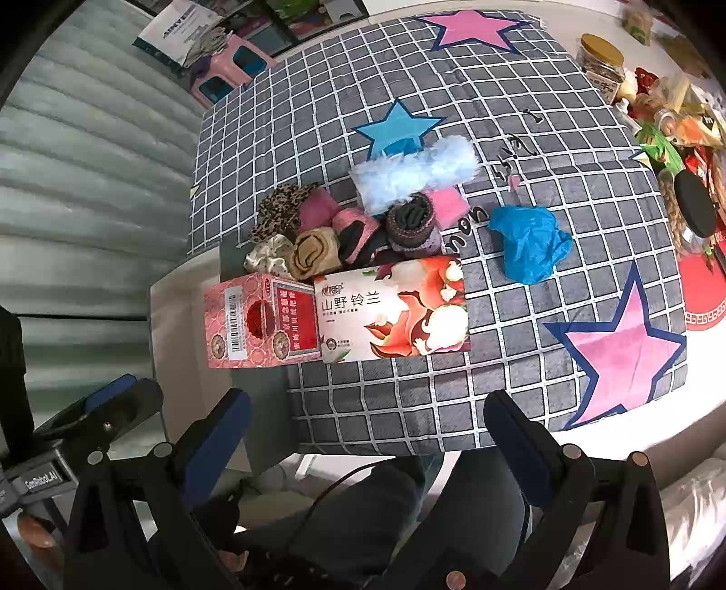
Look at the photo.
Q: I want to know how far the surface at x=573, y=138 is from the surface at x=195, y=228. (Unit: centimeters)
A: 61.6 cm
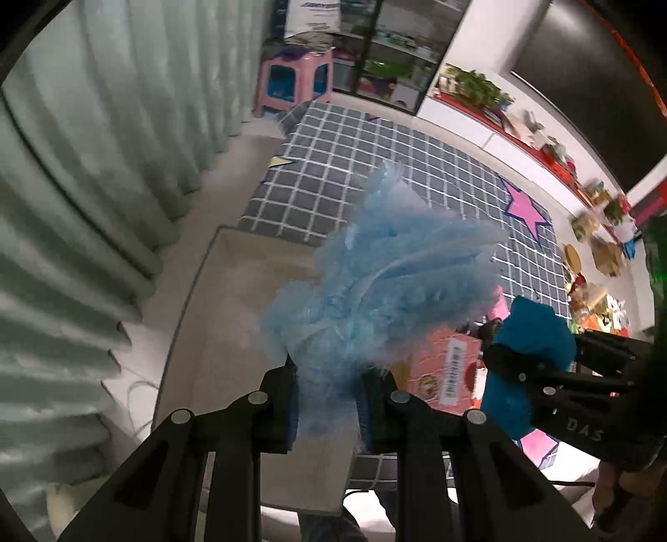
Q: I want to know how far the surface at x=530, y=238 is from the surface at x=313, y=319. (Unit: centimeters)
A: 69.1 cm
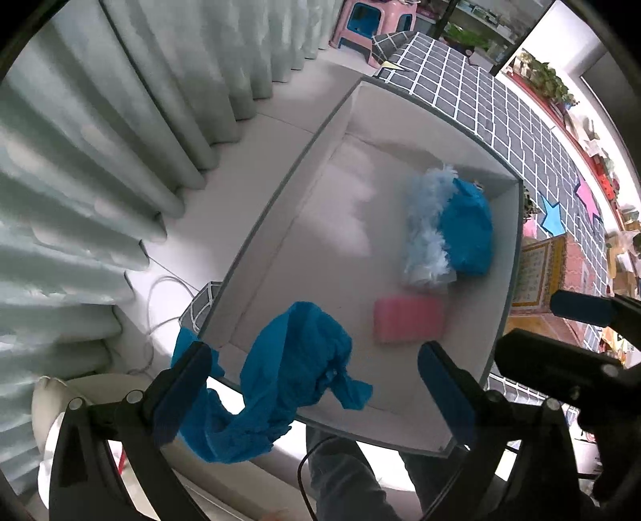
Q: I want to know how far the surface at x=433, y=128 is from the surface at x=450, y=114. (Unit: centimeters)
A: 18.4 cm
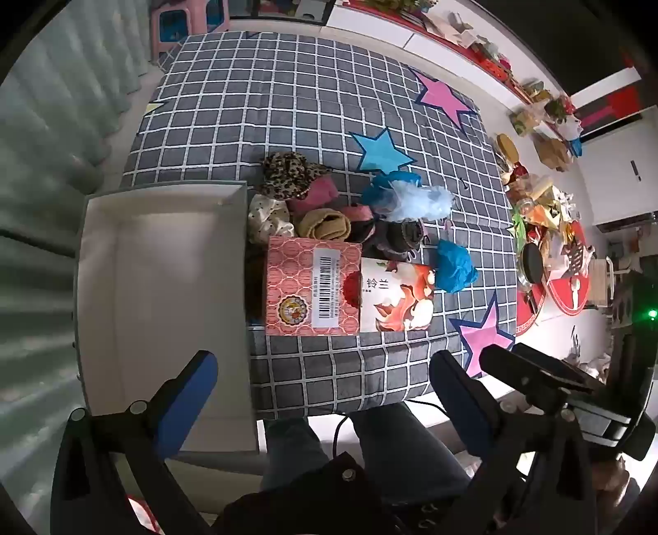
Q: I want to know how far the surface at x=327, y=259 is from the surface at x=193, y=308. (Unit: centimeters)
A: 21.6 cm
